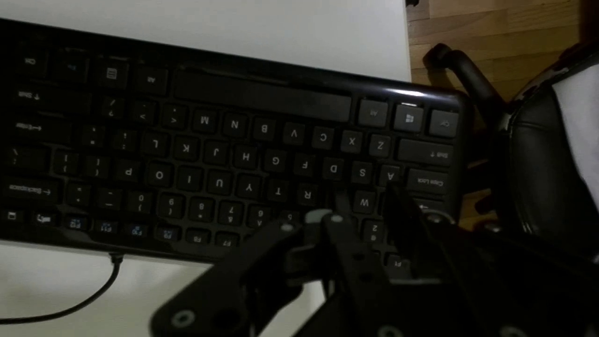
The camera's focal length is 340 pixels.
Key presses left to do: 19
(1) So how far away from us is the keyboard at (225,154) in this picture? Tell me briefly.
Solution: The z-distance from the camera to the keyboard at (225,154) is 21.8 centimeters.
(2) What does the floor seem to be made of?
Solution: Wood or wood-look boards
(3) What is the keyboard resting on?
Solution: The keyboard is on a table.
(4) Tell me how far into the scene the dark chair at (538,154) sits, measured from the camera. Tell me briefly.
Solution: The distance from the camera to the dark chair at (538,154) is 53.2 centimeters.
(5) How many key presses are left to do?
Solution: There are 19 key presses left to do.
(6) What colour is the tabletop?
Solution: White
